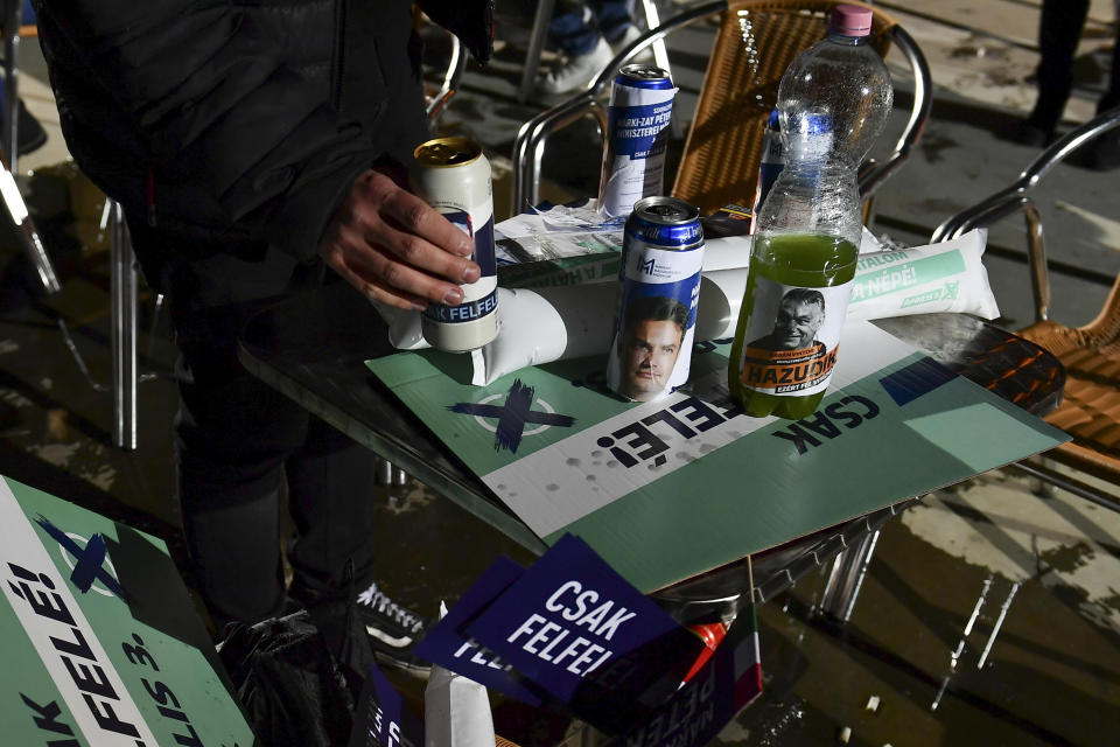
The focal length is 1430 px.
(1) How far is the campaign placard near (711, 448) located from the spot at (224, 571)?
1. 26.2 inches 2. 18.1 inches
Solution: 1
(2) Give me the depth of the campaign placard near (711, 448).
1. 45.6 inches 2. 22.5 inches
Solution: 1
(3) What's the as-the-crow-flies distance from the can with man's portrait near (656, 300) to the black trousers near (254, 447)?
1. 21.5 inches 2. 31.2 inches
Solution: 1
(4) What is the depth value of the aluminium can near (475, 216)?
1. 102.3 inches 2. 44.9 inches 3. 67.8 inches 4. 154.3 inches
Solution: 2
